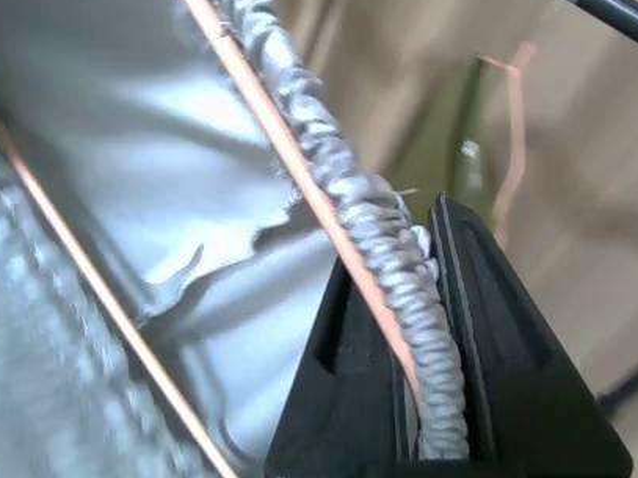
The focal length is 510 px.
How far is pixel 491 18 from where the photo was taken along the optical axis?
559 mm

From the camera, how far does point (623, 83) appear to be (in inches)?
19.79

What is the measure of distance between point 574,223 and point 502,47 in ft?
0.772

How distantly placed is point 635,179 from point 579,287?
0.172 metres

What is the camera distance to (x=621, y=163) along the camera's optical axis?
1.776ft

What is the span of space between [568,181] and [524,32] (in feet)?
0.603

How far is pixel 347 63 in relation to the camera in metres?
0.717

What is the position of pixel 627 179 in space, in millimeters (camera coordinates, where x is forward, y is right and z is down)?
(545, 354, -68)

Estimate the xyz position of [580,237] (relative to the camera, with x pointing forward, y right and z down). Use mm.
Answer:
(615, 334, -2)

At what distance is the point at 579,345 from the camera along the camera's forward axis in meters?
0.691

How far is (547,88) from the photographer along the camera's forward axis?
55.5 centimetres

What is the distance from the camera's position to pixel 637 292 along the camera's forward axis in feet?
1.969

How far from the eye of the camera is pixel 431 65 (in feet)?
2.082

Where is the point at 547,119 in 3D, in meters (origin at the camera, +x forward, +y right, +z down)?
(0.571, 0.269, -0.140)

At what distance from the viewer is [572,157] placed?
1.882 ft
